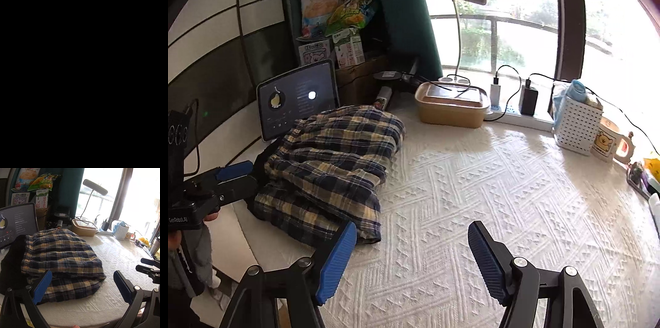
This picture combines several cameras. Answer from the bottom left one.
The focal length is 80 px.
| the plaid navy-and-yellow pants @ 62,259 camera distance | 19 cm |
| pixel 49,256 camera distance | 19 cm |
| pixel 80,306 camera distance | 15 cm |
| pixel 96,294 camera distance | 19 cm |
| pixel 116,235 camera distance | 55 cm |
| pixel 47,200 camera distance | 33 cm |
